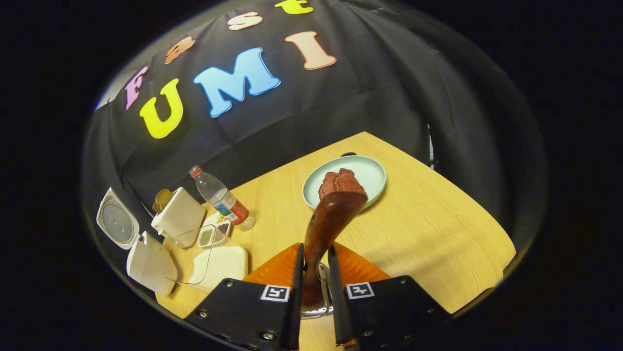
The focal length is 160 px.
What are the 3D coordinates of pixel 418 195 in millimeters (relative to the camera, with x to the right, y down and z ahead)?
(209, 40, 253)

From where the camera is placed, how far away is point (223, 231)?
396 mm

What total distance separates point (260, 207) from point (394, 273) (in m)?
0.407

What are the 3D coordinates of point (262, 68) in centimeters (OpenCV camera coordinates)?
(-21.8, -54.9, 50.9)

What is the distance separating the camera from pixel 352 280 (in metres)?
0.078

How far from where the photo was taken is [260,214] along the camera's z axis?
1.400 ft

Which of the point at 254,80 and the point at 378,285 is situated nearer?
the point at 378,285

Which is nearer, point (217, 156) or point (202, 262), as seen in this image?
point (202, 262)

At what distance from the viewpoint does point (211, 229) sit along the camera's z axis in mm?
420

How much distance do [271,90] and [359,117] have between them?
437 mm

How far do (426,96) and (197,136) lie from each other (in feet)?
3.531

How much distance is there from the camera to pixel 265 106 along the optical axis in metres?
0.605

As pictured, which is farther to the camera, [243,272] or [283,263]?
[243,272]

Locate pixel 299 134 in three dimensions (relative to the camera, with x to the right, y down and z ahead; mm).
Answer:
(-54, -225, 693)

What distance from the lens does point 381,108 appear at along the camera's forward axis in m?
0.642

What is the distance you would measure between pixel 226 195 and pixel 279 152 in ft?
1.401

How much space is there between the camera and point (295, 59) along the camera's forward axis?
50.6cm

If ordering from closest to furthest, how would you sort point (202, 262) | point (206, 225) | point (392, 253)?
point (392, 253)
point (202, 262)
point (206, 225)

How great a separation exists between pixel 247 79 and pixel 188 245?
0.812 metres

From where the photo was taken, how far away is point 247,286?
0.063 m

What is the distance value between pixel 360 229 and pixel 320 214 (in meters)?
0.212

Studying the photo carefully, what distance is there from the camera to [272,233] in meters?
0.346

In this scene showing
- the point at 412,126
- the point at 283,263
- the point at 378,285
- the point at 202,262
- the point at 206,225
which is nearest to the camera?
the point at 378,285
